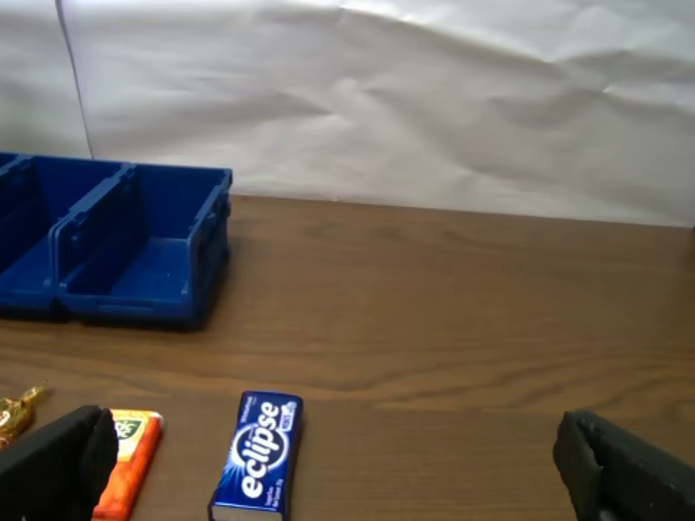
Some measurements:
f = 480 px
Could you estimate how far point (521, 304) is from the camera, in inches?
17.5 inches.
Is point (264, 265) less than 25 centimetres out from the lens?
No.
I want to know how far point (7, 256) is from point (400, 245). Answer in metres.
About 0.376 metres.
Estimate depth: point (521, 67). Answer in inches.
Its depth is about 21.1 inches.
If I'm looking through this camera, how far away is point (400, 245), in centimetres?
It's about 52.2 centimetres away.
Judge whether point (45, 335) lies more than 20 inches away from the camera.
No.
